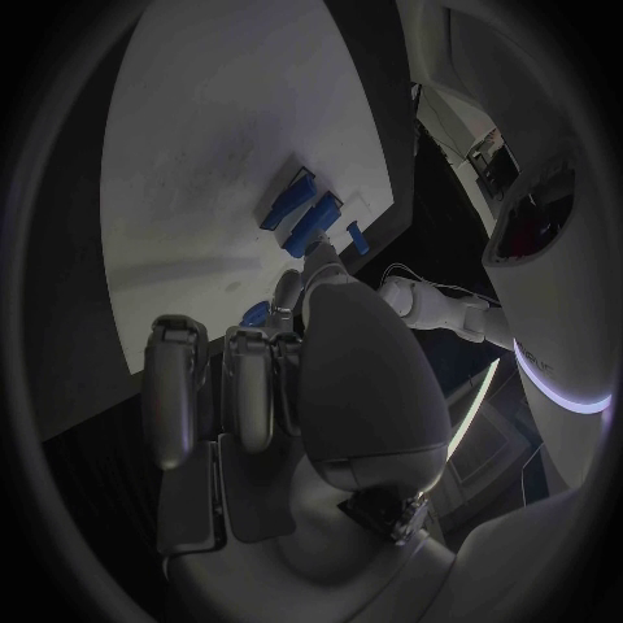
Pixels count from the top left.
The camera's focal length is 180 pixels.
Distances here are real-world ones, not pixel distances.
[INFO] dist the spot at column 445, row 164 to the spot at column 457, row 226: 0.389 m
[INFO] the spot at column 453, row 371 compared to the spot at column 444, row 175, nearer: the spot at column 444, row 175
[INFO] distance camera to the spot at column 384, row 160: 0.172 m
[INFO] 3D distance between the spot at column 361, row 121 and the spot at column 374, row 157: 0.058 m
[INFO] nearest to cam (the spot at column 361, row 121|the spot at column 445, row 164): the spot at column 361, row 121
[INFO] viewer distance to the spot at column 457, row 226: 0.931 m
